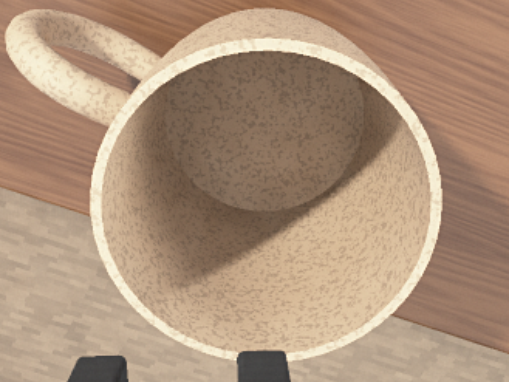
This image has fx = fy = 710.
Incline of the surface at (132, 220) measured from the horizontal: 89 deg
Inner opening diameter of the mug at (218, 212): 8.0 centimetres
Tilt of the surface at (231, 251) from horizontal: 86 deg
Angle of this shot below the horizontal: 69 deg
